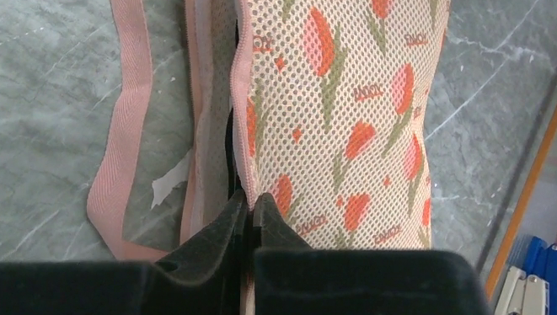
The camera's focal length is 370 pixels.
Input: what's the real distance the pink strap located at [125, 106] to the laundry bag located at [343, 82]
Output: 10.5 cm
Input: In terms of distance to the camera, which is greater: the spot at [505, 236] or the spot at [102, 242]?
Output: the spot at [505, 236]
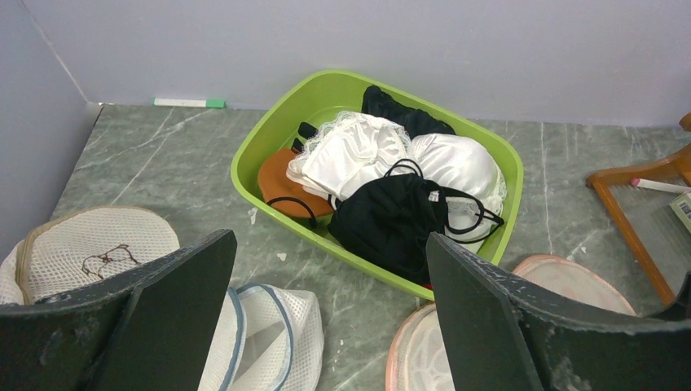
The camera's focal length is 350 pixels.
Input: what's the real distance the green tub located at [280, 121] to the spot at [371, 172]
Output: 16.1 cm
